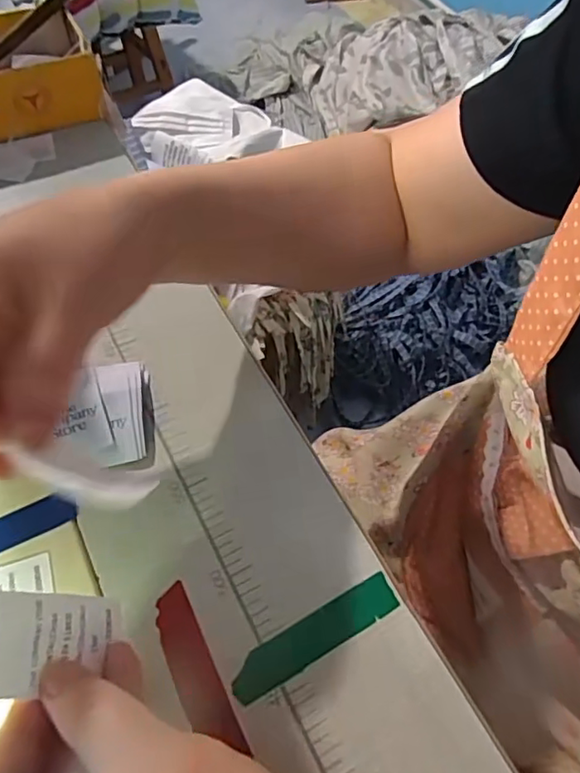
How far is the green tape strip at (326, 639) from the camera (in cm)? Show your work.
Endpoints: (232, 691), (391, 585)
Real size ≈ 8.4 cm
Size in the image = √((391 − 232)² + (691 − 585)²) = 191 px
Focal length ≈ 580 px
Depth = focal length × real size ÷ size in the image = 580 × 8.4 ÷ 191 = 25.5 cm
